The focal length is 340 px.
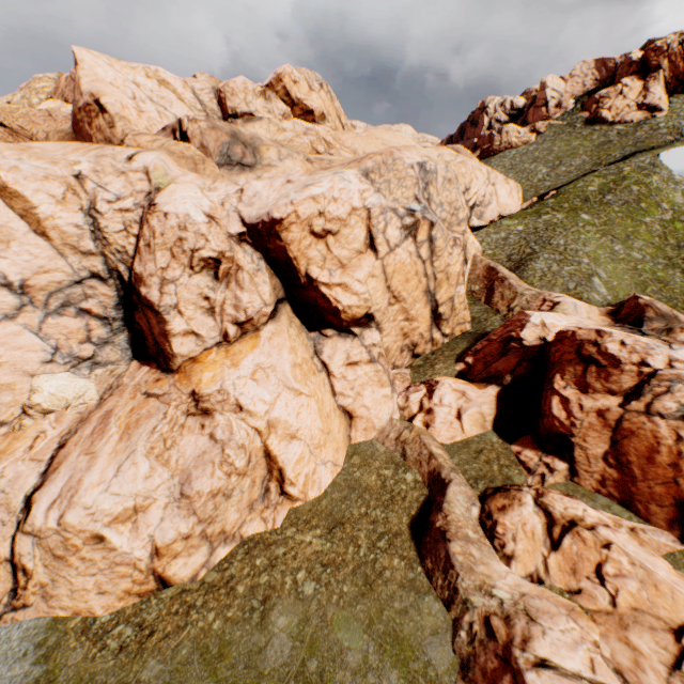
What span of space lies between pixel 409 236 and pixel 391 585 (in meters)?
20.2

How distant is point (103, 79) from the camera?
2892cm

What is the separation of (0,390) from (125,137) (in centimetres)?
2013

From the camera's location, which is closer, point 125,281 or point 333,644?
point 333,644

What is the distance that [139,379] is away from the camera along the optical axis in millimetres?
22703

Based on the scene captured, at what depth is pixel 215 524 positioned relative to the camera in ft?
53.6

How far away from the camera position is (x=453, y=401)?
906 inches

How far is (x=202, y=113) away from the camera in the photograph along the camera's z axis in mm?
37094

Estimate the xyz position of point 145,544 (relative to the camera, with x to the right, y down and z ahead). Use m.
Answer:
(-8.67, 8.95, 15.12)

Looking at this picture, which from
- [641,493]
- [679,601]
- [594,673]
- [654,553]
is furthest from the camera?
[641,493]

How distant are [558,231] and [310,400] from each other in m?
35.7

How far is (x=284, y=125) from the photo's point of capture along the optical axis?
32.8 m

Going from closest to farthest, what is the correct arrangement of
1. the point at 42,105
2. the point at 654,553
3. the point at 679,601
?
the point at 679,601
the point at 654,553
the point at 42,105

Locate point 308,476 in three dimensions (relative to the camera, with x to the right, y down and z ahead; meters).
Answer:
(-1.88, 7.48, 19.06)

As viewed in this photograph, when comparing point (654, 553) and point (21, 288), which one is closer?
point (654, 553)

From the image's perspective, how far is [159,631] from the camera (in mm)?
14039

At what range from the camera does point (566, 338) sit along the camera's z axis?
2075cm

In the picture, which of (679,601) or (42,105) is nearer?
(679,601)

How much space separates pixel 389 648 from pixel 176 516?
10.4m

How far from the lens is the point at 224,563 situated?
16.2m

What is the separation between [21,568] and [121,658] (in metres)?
6.66

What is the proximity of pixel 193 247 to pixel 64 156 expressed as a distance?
1241 centimetres

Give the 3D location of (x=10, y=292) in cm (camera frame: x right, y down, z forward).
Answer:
(-2053, -307, 2116)
